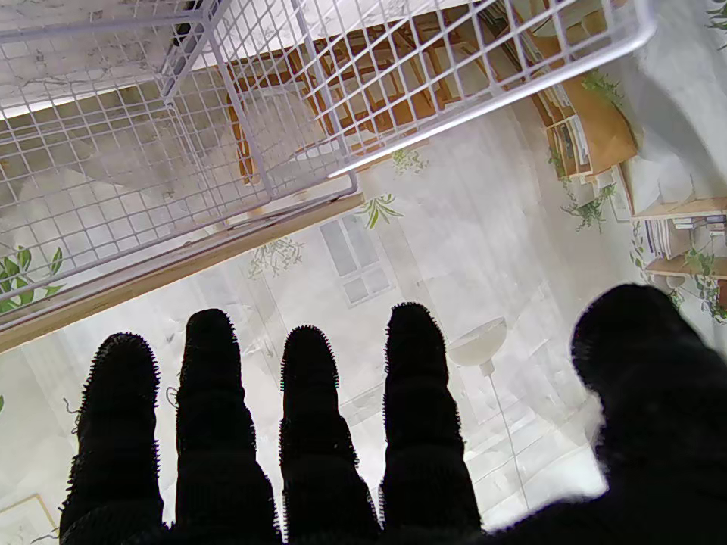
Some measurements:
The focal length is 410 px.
closer: the surface at x=189, y=299 or the surface at x=656, y=47: the surface at x=189, y=299
the surface at x=189, y=299–the surface at x=103, y=180 distance: 21.6 cm
the surface at x=10, y=178 depth: 53.5 cm
nearer of the surface at x=485, y=460 and the surface at x=103, y=180: the surface at x=103, y=180
